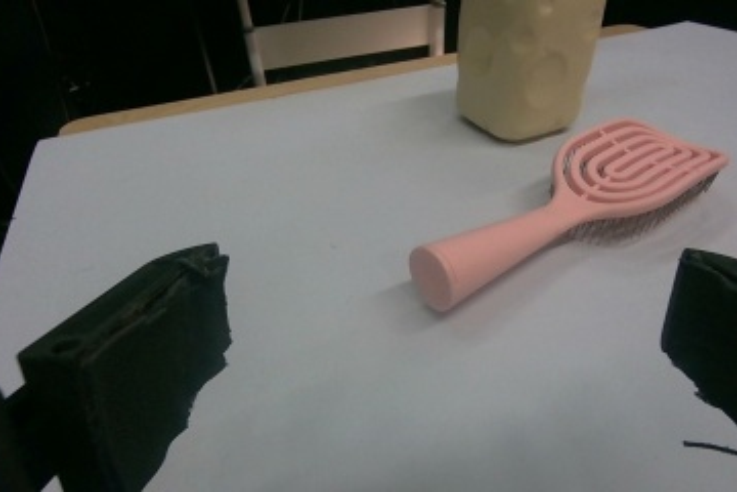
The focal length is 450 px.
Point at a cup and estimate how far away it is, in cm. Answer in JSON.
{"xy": [529, 62], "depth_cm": 30.6}
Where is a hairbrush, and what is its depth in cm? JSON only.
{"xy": [582, 201], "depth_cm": 24.5}
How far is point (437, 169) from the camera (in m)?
0.32
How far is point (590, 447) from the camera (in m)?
0.16
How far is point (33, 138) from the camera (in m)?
1.16
